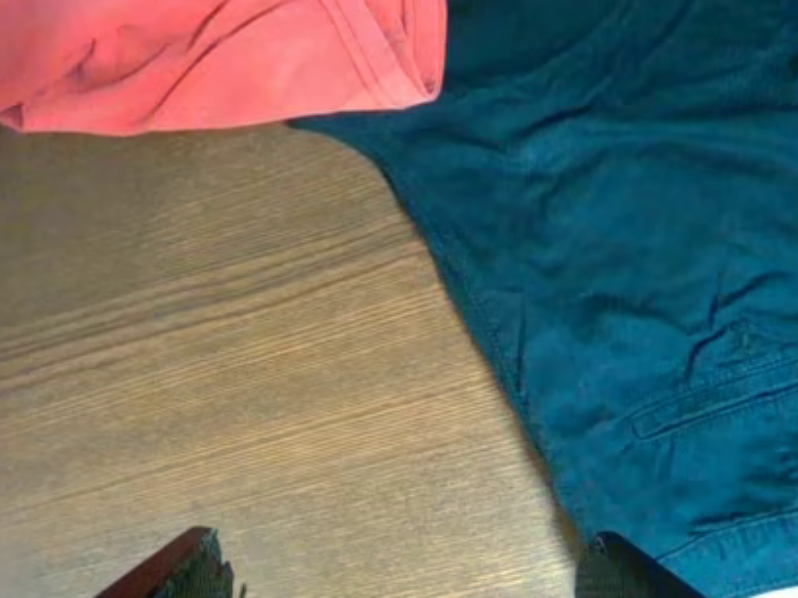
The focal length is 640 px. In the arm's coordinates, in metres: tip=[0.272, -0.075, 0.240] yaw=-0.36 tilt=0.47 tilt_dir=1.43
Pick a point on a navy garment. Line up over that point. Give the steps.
Navy garment: pixel (693, 174)
Going straight down, the gripper lands at: (450, 406)
Offset right in the picture ≈ 0.121 m
Offset up in the picture ≈ 0.119 m
Picture right, in the arm's axes = (cos(yaw), sin(yaw)) = (cos(-0.36), sin(-0.36)) = (0.936, -0.352)
Picture up, in the arm's axes = (-sin(yaw), cos(yaw)) = (0.352, 0.936)
Move = offset right × picture right + offset up × picture up = 0.121 × (0.936, -0.352) + 0.119 × (0.352, 0.936) = (0.155, 0.069) m
Target = tip + move = (0.272, -0.075) + (0.155, 0.069) = (0.427, -0.006) m
Distance to move = √(0.155² + 0.069²) = 0.170 m
Already lined up (within 0.02 m)? 0.170 ≥ 0.02, so no
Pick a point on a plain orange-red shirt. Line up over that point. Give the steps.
Plain orange-red shirt: pixel (102, 57)
Going straight down, the gripper lands at: (450, 406)
Offset right in the picture ≈ -0.182 m
Offset up in the picture ≈ 0.184 m
Picture right, in the arm's axes = (cos(yaw), sin(yaw)) = (cos(-0.36), sin(-0.36)) = (0.936, -0.352)
Picture up, in the arm's axes = (-sin(yaw), cos(yaw)) = (0.352, 0.936)
Move = offset right × picture right + offset up × picture up = -0.182 × (0.936, -0.352) + 0.184 × (0.352, 0.936) = (-0.106, 0.236) m
Target = tip + move = (0.272, -0.075) + (-0.106, 0.236) = (0.166, 0.161) m
Distance to move = √((-0.106)² + 0.236²) = 0.259 m
Already lined up (within 0.02 m)? 0.259 ≥ 0.02, so no
